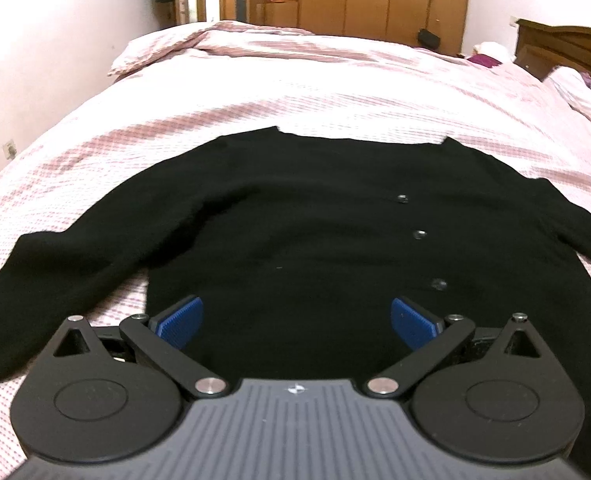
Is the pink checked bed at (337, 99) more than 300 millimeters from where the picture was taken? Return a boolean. true
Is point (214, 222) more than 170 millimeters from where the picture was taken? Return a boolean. true
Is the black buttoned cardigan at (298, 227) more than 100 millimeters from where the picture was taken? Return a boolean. true
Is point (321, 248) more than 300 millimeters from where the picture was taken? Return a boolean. false
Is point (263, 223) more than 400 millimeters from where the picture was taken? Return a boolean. false
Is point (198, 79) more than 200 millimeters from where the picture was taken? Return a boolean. true
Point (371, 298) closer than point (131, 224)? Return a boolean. true
